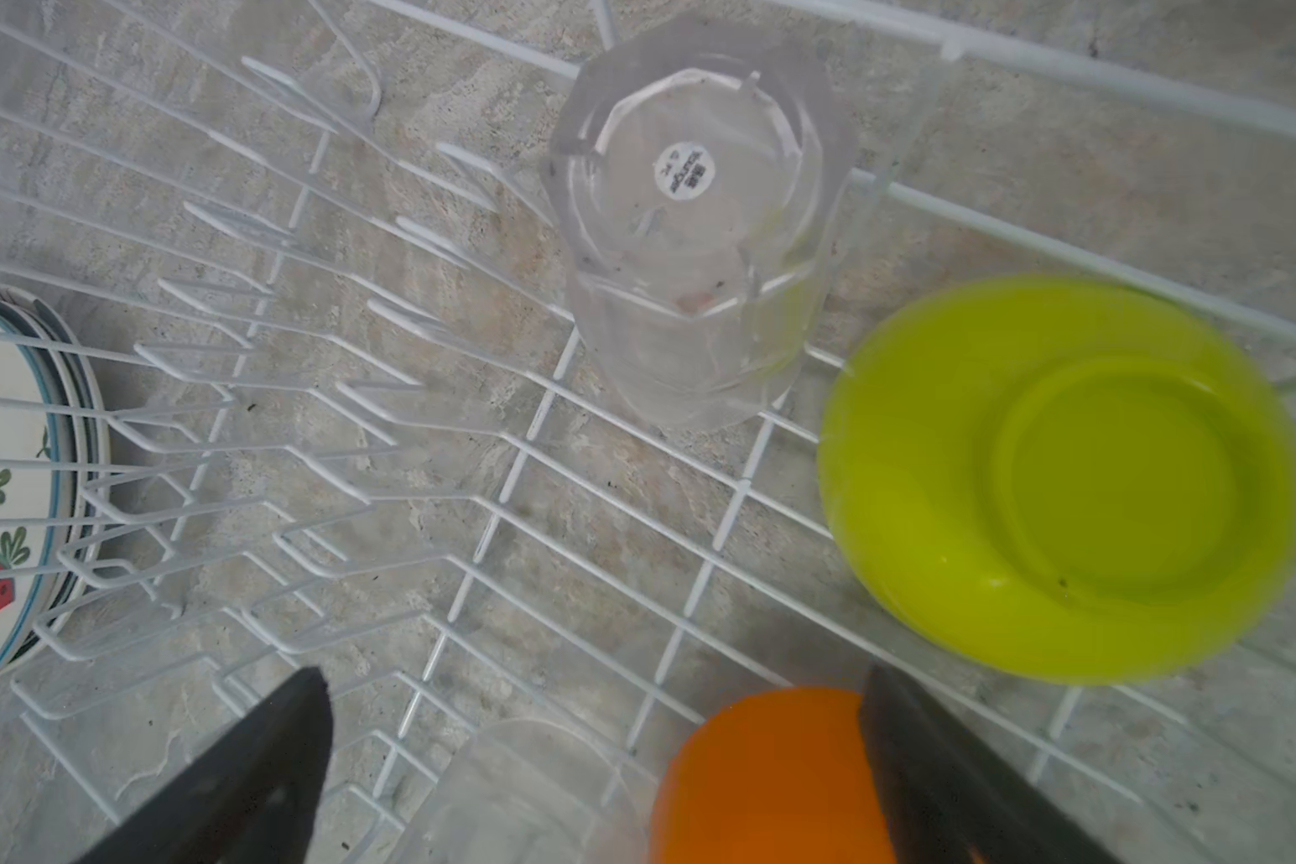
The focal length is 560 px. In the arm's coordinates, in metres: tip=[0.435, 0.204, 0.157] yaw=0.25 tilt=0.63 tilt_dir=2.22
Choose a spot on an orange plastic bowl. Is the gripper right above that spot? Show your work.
Orange plastic bowl: at (766, 809)
Spot straight below the gripper: (684, 550)
Gap right in the image: about 0.028 m
Gap up in the image: about -0.056 m
Image right, in the arm's axes = (cos(yaw), sin(yaw)) = (cos(0.25), sin(0.25)) = (0.969, 0.247)
Image up, in the arm's axes = (-sin(yaw), cos(yaw)) = (-0.247, 0.969)
Move = gap right * image right + gap up * image up = 0.028 * (0.969, 0.247) + (-0.056) * (-0.247, 0.969) = (0.041, -0.047) m
Target = tip + move = (0.435, 0.204) + (0.041, -0.047) = (0.476, 0.157) m
Length of the move = sqrt(0.041^2 + (-0.047)^2) = 0.062 m
Lined up (within 0.02 m)? 0.062 >= 0.02, so no
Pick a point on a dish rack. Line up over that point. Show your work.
Dish rack: at (346, 505)
Spot straight below the gripper: (684, 550)
Gap right in the image: about -0.161 m
Gap up in the image: about 0.013 m
Image right, in the arm's axes = (cos(yaw), sin(yaw)) = (cos(0.25), sin(0.25)) = (0.969, 0.247)
Image up, in the arm's axes = (-sin(yaw), cos(yaw)) = (-0.247, 0.969)
Move = gap right * image right + gap up * image up = -0.161 * (0.969, 0.247) + 0.013 * (-0.247, 0.969) = (-0.159, -0.027) m
Target = tip + move = (0.435, 0.204) + (-0.159, -0.027) = (0.276, 0.177) m
Length of the move = sqrt((-0.159)^2 + (-0.027)^2) = 0.161 m
Lined up already (within 0.02 m)? 0.161 >= 0.02, so no
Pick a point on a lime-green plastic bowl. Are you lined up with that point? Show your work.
Lime-green plastic bowl: at (1062, 484)
Spot straight below the gripper: (684, 550)
Gap right in the image: about 0.094 m
Gap up in the image: about 0.031 m
Image right, in the arm's axes = (cos(yaw), sin(yaw)) = (cos(0.25), sin(0.25)) = (0.969, 0.247)
Image up, in the arm's axes = (-sin(yaw), cos(yaw)) = (-0.247, 0.969)
Move = gap right * image right + gap up * image up = 0.094 * (0.969, 0.247) + 0.031 * (-0.247, 0.969) = (0.083, 0.053) m
Target = tip + move = (0.435, 0.204) + (0.083, 0.053) = (0.518, 0.257) m
Length of the move = sqrt(0.083^2 + 0.053^2) = 0.098 m
Lined up (within 0.02 m)? 0.098 >= 0.02, so no
